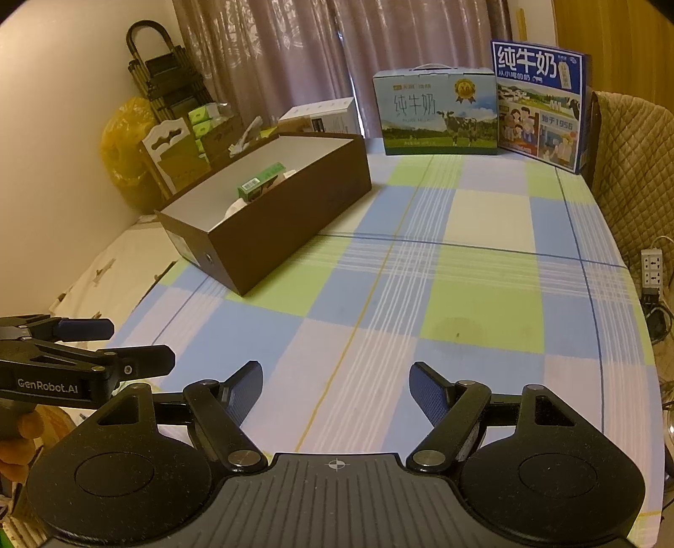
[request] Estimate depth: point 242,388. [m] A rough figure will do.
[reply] Roughly 0.10 metres from the viewpoint.
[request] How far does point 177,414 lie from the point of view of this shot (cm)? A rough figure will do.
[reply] Estimated at 8 centimetres.
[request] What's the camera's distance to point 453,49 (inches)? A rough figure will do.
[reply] It's 41 inches away.
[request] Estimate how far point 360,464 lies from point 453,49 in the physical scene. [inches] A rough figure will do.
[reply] Around 63 inches.
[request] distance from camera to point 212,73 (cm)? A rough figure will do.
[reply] About 154 centimetres.
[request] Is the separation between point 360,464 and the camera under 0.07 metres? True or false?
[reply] True.
